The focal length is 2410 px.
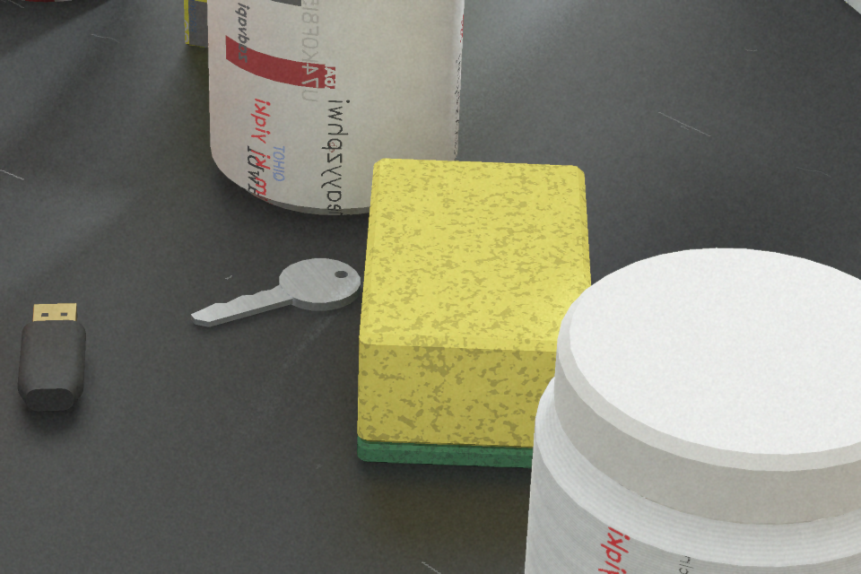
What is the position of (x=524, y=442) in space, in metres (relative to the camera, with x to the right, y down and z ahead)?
(0.024, 0.040, 0.626)

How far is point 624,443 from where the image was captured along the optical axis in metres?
0.41

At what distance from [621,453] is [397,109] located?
318 millimetres

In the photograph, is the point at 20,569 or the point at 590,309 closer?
the point at 590,309

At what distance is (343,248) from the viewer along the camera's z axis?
718mm

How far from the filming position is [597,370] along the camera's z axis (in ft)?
1.37

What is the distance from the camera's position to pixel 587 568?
1.385 feet

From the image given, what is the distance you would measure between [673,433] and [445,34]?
1.081 feet

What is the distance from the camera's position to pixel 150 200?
738 millimetres

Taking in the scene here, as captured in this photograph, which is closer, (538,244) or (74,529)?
(74,529)

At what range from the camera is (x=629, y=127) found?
78.6cm

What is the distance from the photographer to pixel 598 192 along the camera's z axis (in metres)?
0.75

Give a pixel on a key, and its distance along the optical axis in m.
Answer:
(293,289), 0.694 m

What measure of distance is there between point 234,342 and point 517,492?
3.99 inches

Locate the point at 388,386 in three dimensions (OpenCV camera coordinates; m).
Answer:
(-0.011, 0.025, 0.617)

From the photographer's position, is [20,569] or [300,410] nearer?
[20,569]

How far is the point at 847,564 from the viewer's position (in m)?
0.41
